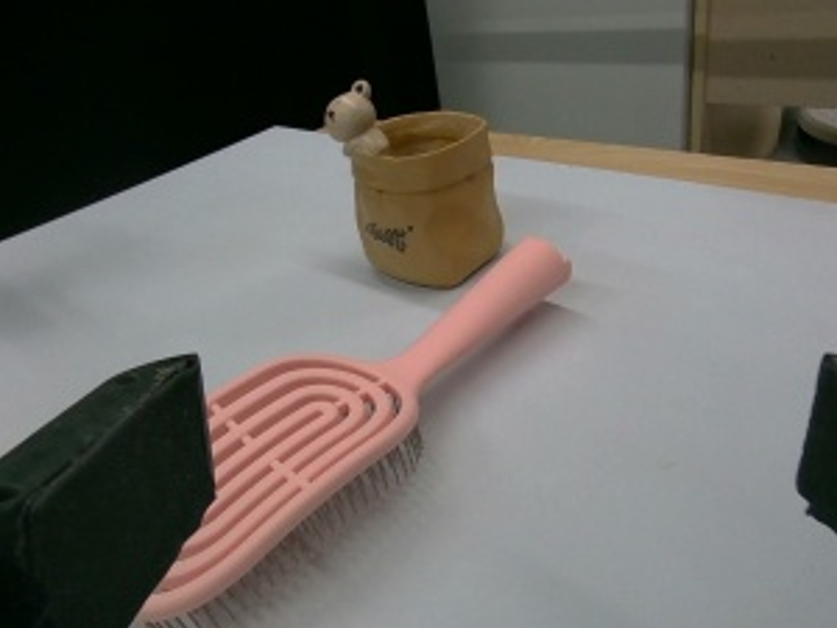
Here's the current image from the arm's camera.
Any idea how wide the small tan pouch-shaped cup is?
7.4 centimetres
